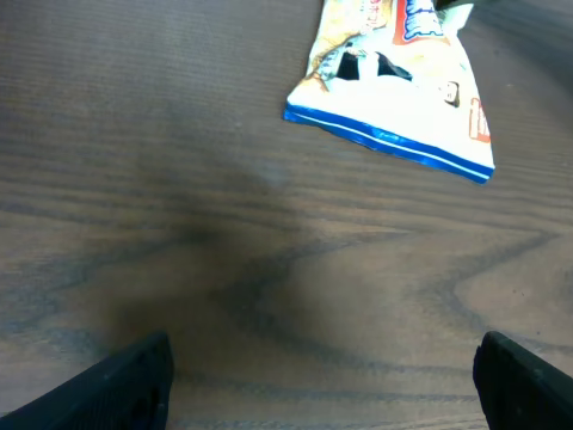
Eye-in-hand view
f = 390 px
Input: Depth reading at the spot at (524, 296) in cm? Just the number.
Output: 22.2
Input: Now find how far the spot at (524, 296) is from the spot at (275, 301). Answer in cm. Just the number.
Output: 15.3
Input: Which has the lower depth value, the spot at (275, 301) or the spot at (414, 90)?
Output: spot at (275, 301)
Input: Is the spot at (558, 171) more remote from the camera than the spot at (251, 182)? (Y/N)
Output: Y
